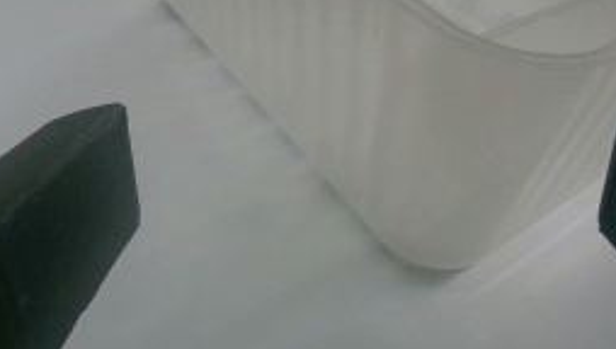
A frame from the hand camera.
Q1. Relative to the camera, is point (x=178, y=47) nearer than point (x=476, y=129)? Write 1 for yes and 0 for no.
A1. 0

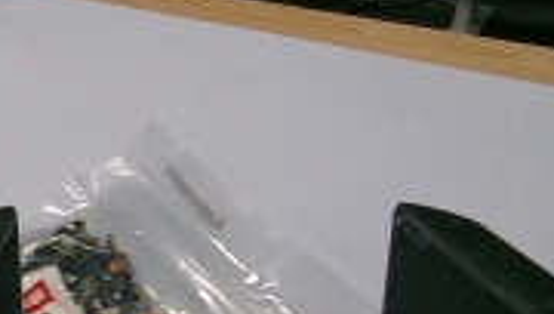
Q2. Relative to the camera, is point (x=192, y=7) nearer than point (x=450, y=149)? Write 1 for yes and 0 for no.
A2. 0

